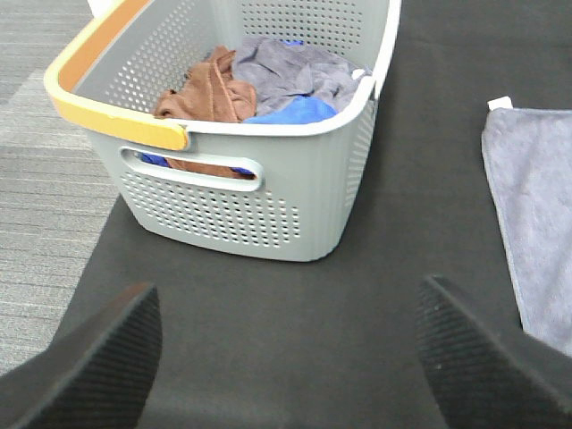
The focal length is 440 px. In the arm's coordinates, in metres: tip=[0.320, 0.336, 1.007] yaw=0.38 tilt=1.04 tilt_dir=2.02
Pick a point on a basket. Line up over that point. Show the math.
Basket: at (269, 197)
Where the gripper would land: below the image
Gap right in the image ≈ -0.026 m
Gap up in the image ≈ 0.172 m
Image right, in the arm's axes = (cos(yaw), sin(yaw)) = (cos(0.38), sin(0.38)) = (0.929, 0.371)
Image up, in the arm's axes = (-sin(yaw), cos(yaw)) = (-0.371, 0.929)
Move = gap right * image right + gap up * image up = -0.026 * (0.929, 0.371) + 0.172 * (-0.371, 0.929) = (-0.088, 0.150) m
Goal = tip + move = (0.320, 0.336) + (-0.088, 0.150) = (0.232, 0.486) m
Distance to move = sqrt((-0.088)^2 + 0.150^2) = 0.174 m
Lined up to begin with (within 0.02 m)? 0.174 >= 0.02, so no
